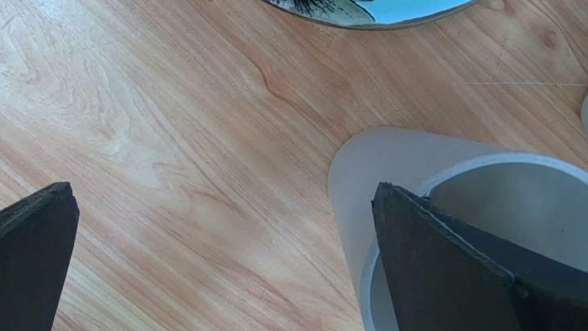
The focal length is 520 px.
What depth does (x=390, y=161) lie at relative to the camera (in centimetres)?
20.8

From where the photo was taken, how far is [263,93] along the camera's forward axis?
0.905 ft

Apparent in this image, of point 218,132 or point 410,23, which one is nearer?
point 410,23

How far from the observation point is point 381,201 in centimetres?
14.9

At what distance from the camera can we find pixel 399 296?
13.4cm

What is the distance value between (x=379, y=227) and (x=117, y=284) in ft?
0.639

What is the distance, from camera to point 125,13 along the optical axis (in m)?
0.256

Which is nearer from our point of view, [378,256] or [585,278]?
[585,278]

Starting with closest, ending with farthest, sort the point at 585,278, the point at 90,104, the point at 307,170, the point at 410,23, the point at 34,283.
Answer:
the point at 585,278 → the point at 34,283 → the point at 410,23 → the point at 90,104 → the point at 307,170

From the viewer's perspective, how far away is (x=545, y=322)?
75 mm

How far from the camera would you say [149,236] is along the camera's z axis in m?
0.287

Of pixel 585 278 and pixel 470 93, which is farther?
pixel 470 93

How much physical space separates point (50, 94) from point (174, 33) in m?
0.075

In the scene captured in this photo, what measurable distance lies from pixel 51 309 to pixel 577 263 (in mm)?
175

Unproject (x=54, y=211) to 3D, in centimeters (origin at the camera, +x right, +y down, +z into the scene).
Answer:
(-6.1, 1.2, 12.6)

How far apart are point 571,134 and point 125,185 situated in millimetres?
247

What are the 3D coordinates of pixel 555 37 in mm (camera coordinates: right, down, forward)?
(137, -68, 290)

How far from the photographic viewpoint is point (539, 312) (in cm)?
7.7

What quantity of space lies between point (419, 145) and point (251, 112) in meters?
0.101

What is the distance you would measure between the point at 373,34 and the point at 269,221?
0.381ft

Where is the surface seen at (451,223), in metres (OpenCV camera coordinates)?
(0.033, 0.012, 0.115)

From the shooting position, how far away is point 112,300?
0.961 feet

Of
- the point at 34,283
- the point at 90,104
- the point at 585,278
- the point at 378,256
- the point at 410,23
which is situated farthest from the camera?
the point at 90,104
